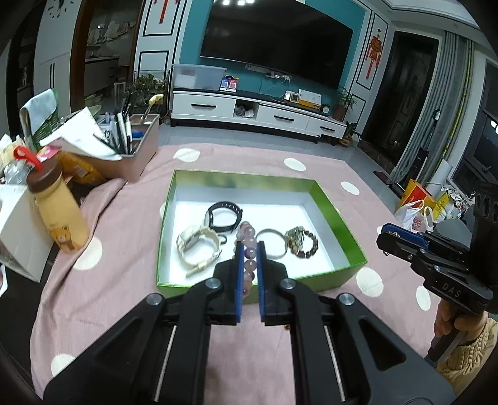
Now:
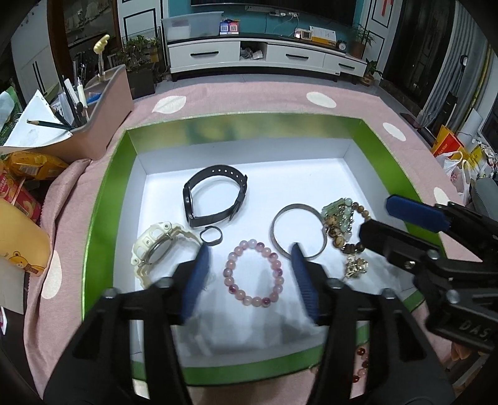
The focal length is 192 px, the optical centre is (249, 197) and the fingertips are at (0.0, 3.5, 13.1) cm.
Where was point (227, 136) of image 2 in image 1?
[229, 185]
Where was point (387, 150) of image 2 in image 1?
[327, 199]
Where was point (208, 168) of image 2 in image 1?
[220, 202]
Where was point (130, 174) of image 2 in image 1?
[173, 197]
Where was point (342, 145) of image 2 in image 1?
[302, 197]
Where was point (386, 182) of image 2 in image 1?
[328, 220]
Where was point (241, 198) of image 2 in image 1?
[238, 220]
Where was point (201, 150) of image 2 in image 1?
[212, 190]
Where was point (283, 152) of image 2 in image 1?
[264, 198]
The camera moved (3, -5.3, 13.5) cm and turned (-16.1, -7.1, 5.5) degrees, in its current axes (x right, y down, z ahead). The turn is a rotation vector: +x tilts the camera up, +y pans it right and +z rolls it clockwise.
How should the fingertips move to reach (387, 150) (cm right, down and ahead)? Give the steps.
In image 1: (327, 199)
Lens distortion: too large to triangulate
Depth by eye ≈ 16.4 cm
Right of the camera ≈ 15.0 cm
Down from the camera ≈ -5.2 cm
From the fingertips = (right, down, depth) − fingertips = (15.0, -5.2, 16.4) − (0.0, 3.5, 13.1) = (15.0, -8.7, 3.3) cm
If I closed now, would that point be between the fingertips? no
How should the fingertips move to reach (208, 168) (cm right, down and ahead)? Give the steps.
In image 1: (220, 202)
Lens distortion: small
Without the rotation = (220, 202) rotated by (16.1, 7.1, -5.5) degrees = (242, 149)
Shift in x = 242 − 208 = 34 px
Pixels from centre = 242 − 249 = -7 px
Depth = (focal length × move right − pixels from centre × move ahead) / shift = (192 × 3 − (-7) × 13.5) / 34 = (576 − (-94.5)) / 34 = 670.5 / 34 = 19.7 cm
Right of the camera = (x − centre x) × depth / focal length = (208 − 249) × 19.7 / 192 = -4.2 cm
Down from the camera = (y − centre y) × depth / focal length = (168 − 197) × 19.7 / 192 = -3.0 cm
From the fingertips = (right, down, depth) − fingertips = (-4.2, -3.0, 19.7) − (0.0, 3.5, 13.1) = (-4.2, -6.5, 6.6) cm
If I closed now, would that point be between the fingertips? no
